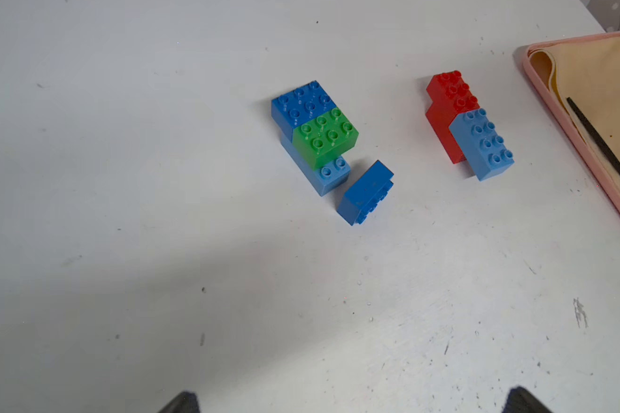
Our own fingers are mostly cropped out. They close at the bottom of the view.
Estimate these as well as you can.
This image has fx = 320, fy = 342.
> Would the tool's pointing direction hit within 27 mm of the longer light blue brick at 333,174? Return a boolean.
true
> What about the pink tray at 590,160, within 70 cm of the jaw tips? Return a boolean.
true
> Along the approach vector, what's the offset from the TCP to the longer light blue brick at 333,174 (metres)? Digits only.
0.200
